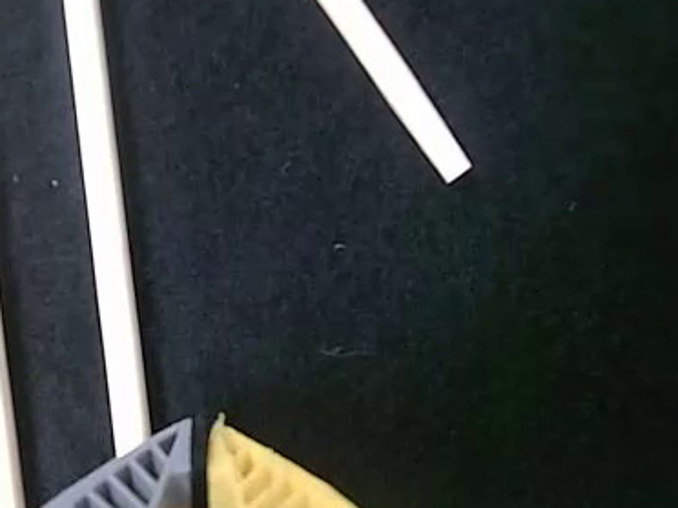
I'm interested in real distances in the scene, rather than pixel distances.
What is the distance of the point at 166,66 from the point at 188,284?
0.126 ft

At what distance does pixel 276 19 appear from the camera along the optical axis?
147mm

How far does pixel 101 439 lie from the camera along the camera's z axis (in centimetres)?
13.8

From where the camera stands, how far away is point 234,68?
5.72 inches

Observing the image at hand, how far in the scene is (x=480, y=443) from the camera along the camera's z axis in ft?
0.458

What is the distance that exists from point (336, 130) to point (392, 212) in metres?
0.017

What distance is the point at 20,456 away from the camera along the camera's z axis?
138mm

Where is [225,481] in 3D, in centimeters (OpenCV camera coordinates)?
(-1.6, 3.2, 11.3)

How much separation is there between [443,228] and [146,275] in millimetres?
51

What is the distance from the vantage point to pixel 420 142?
0.145 meters

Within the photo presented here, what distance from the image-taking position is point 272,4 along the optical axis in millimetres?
147

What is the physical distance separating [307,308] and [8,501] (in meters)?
0.061

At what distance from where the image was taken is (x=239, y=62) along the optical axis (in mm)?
146

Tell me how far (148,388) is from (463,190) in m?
0.063

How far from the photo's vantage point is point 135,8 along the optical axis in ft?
0.479

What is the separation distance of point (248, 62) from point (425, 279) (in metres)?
0.048

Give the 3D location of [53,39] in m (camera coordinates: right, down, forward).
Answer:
(-0.050, -0.038, 0.145)

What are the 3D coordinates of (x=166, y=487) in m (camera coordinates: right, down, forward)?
(-0.023, 0.031, 0.108)
